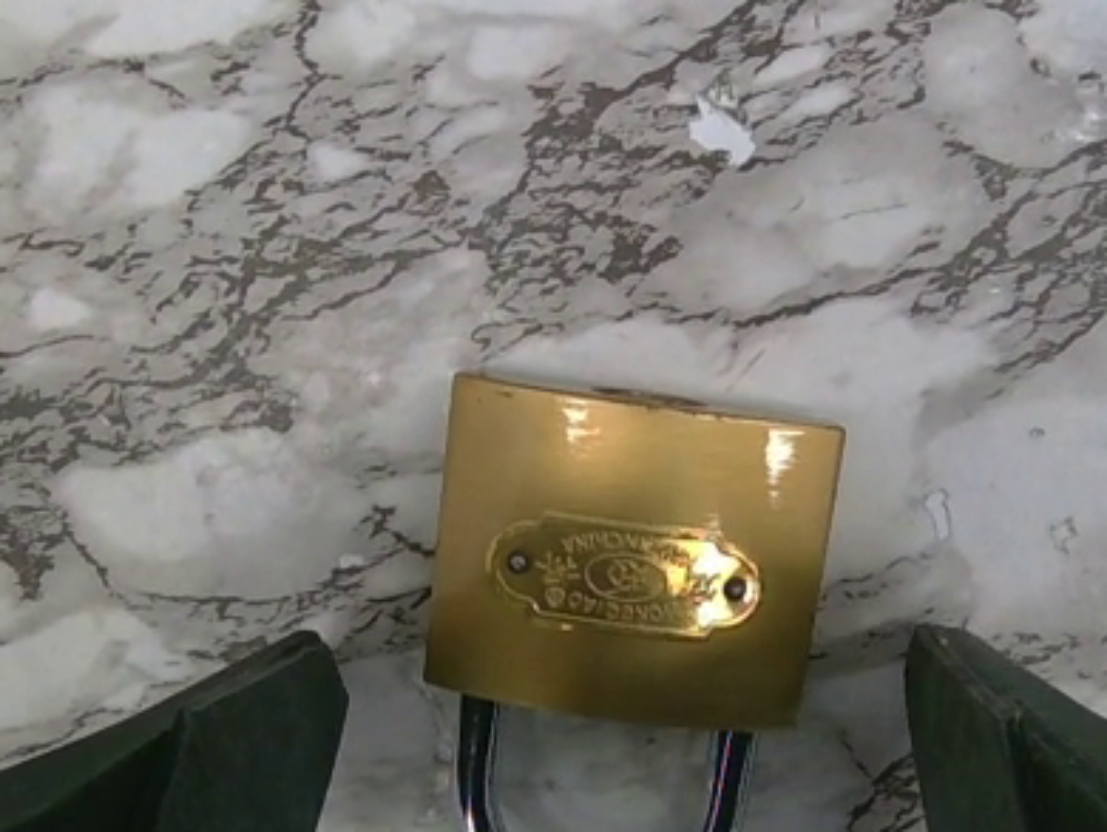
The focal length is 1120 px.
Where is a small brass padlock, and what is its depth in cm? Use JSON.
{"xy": [628, 540], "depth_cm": 13.5}
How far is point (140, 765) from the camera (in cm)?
9.5
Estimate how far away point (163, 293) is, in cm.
14.4
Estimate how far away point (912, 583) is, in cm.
15.1
